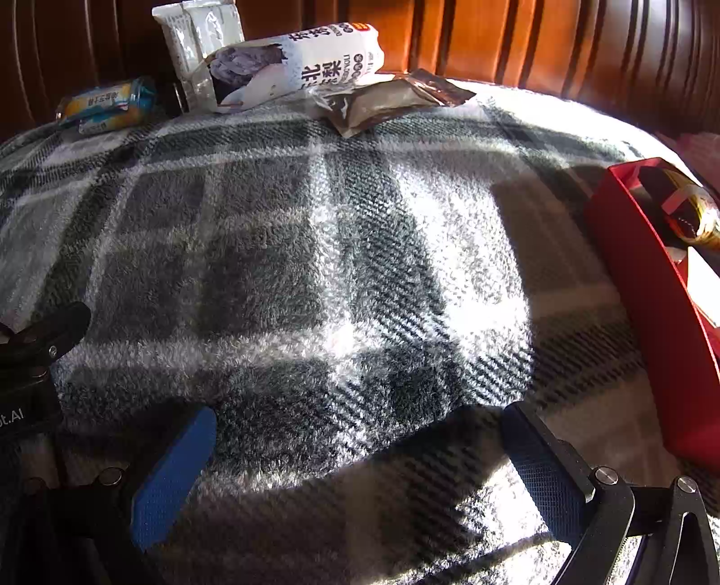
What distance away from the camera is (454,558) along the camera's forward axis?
0.287 ft
